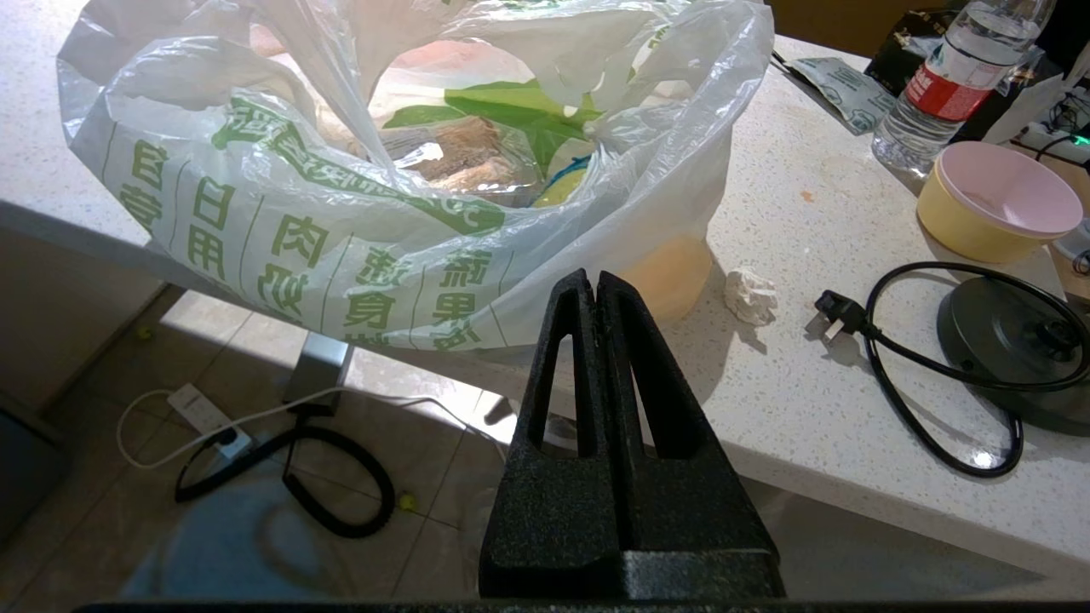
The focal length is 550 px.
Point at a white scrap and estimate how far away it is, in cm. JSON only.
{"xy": [751, 290], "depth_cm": 42.2}
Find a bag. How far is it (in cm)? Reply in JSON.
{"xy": [398, 265], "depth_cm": 31.5}
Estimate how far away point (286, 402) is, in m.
1.233
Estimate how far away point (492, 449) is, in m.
1.197
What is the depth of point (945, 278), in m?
0.476
